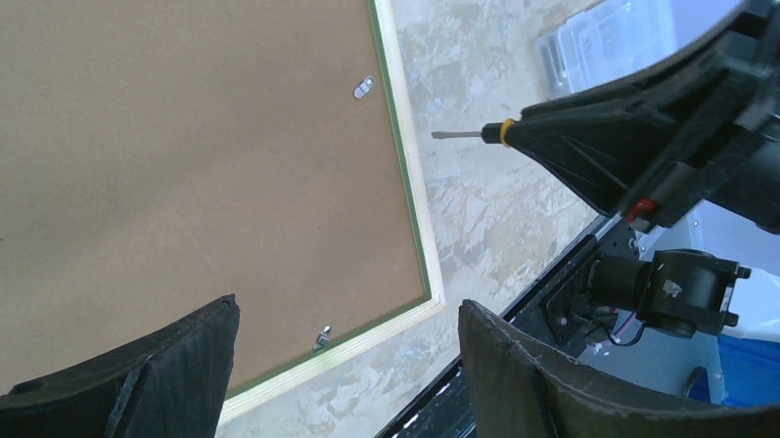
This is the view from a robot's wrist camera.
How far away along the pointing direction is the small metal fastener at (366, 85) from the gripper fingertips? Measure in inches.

Estimated 8.8in.

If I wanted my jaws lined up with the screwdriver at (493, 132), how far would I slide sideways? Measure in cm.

8.9cm right, roughly.

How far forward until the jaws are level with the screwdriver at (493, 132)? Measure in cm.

Close to 15.6cm.

